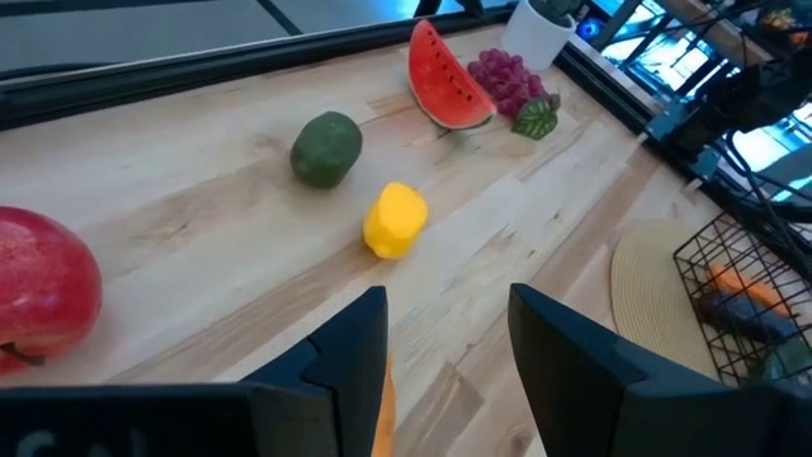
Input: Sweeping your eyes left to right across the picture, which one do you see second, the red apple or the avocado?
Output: the avocado
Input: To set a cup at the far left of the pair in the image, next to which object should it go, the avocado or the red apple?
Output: the red apple
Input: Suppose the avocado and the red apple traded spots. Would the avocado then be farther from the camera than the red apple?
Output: no
